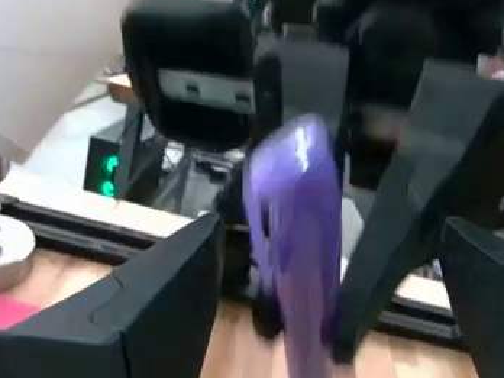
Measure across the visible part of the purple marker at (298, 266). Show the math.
Physical size ≈ 1.5 cm
Edge pixels: (261, 273), (338, 260)
Apparent size = √((338 − 261)² + (273 − 260)²) = 78 px
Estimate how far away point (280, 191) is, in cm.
7.5
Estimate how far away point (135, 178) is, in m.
1.942
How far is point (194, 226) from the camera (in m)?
0.097
